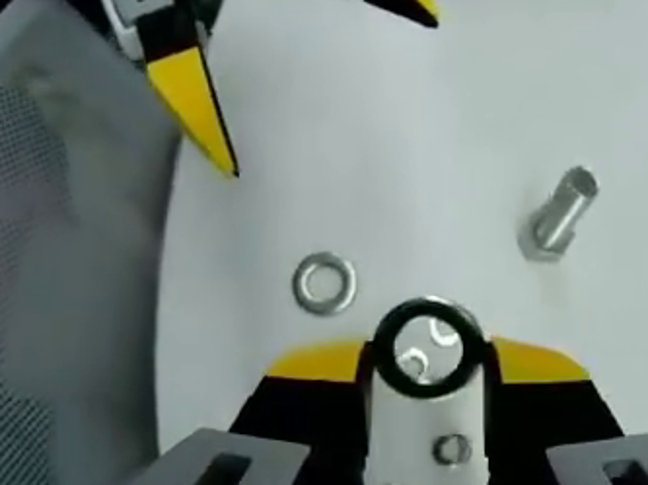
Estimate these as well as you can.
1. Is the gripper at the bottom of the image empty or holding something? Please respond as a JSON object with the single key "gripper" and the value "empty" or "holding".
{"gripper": "holding"}
2. Compute the depth of the spot at (131, 74) in camera coordinates. Answer in inches. A rough figure will do.
About 11 inches
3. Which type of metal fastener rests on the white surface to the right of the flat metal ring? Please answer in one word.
Bolt
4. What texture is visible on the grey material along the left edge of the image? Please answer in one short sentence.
The grey material has a fine mesh texture.
